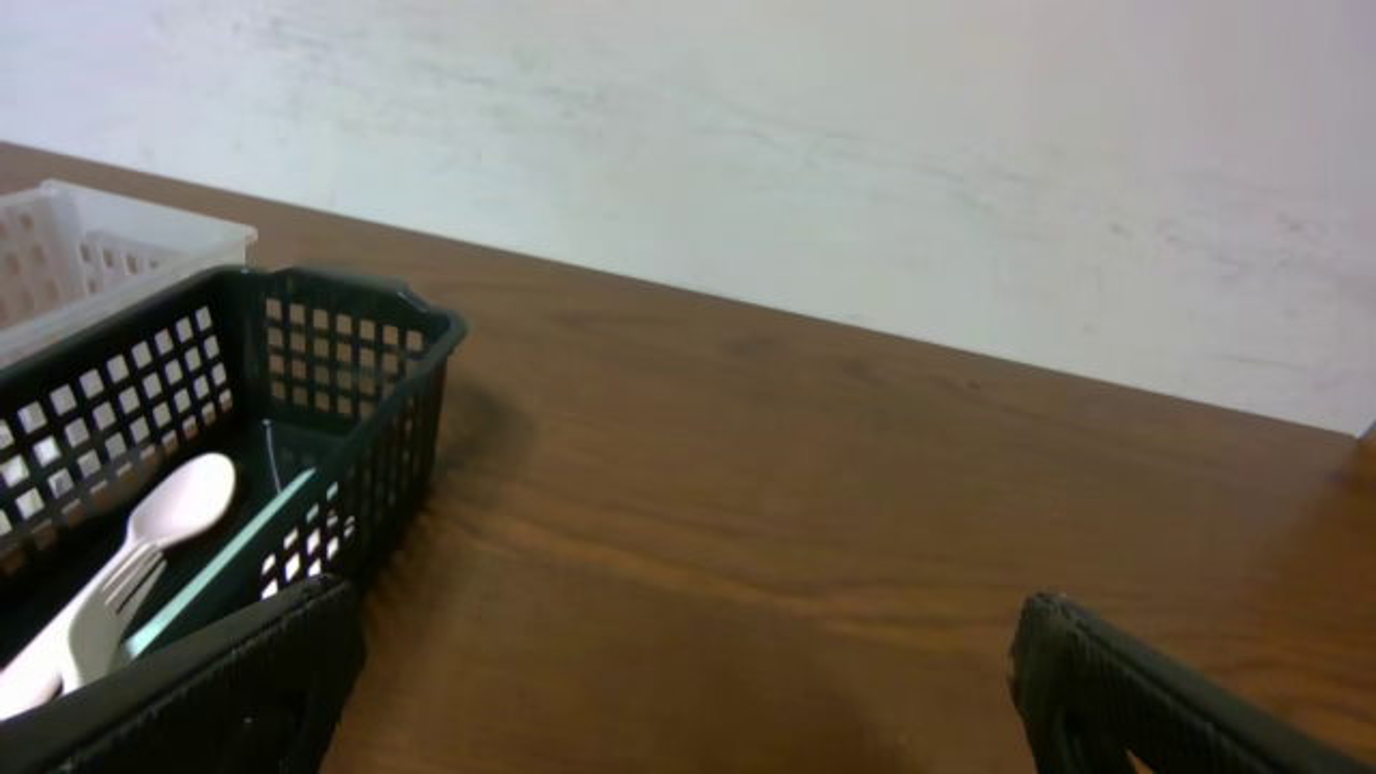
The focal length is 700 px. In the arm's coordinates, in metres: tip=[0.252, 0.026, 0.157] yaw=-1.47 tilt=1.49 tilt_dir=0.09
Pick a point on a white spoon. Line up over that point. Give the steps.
White spoon: at (183, 506)
Where the gripper would land: below the picture
Error right in the picture ≈ -0.199 m
Error up in the picture ≈ 0.167 m
Picture right, in the arm's axes = (cos(yaw), sin(yaw)) = (cos(-1.47), sin(-1.47)) = (0.101, -0.995)
Picture up, in the arm's axes = (-sin(yaw), cos(yaw)) = (0.995, 0.101)
Move = error right · picture right + error up · picture up = -0.199 · (0.101, -0.995) + 0.167 · (0.995, 0.101) = (0.146, 0.215) m
Target = tip + move = (0.252, 0.026) + (0.146, 0.215) = (0.398, 0.241) m
Distance to move = √(0.146² + 0.215²) = 0.260 m
Lined up already (within 0.02 m)? 0.260 ≥ 0.02, so no
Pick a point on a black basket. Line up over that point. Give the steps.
Black basket: at (274, 368)
Where the gripper would land: below the picture
Error right in the picture ≈ -0.195 m
Error up in the picture ≈ 0.244 m
Picture right, in the arm's axes = (cos(yaw), sin(yaw)) = (cos(-1.47), sin(-1.47)) = (0.101, -0.995)
Picture up, in the arm's axes = (-sin(yaw), cos(yaw)) = (0.995, 0.101)
Move = error right · picture right + error up · picture up = -0.195 · (0.101, -0.995) + 0.244 · (0.995, 0.101) = (0.223, 0.219) m
Target = tip + move = (0.252, 0.026) + (0.223, 0.219) = (0.475, 0.245) m
Distance to move = √(0.223² + 0.219²) = 0.313 m
Lined up already (within 0.02 m)? 0.313 ≥ 0.02, so no
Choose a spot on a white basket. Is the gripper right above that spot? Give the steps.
White basket: at (97, 248)
Where the gripper would land: below the picture
Error right in the picture ≈ -0.303 m
Error up in the picture ≈ 0.286 m
Picture right, in the arm's axes = (cos(yaw), sin(yaw)) = (cos(-1.47), sin(-1.47)) = (0.101, -0.995)
Picture up, in the arm's axes = (-sin(yaw), cos(yaw)) = (0.995, 0.101)
Move = error right · picture right + error up · picture up = -0.303 · (0.101, -0.995) + 0.286 · (0.995, 0.101) = (0.254, 0.330) m
Target = tip + move = (0.252, 0.026) + (0.254, 0.330) = (0.506, 0.356) m
Distance to move = √(0.254² + 0.330²) = 0.416 m
Lined up (within 0.02 m)? 0.416 ≥ 0.02, so no
